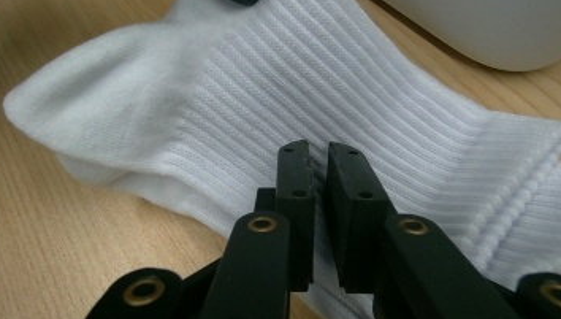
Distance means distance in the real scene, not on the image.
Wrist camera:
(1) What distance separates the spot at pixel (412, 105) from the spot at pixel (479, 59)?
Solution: 4.6 centimetres
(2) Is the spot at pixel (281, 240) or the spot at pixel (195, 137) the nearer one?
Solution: the spot at pixel (281, 240)
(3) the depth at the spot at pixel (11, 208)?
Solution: 12.3 centimetres
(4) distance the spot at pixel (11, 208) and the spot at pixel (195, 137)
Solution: 7.5 centimetres
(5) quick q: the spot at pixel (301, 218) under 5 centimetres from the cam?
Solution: no
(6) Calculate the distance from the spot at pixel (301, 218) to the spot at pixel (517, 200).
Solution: 6.5 centimetres
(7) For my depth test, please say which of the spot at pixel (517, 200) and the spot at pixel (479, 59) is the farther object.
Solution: the spot at pixel (479, 59)
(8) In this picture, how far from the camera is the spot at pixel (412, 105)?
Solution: 11.7 centimetres
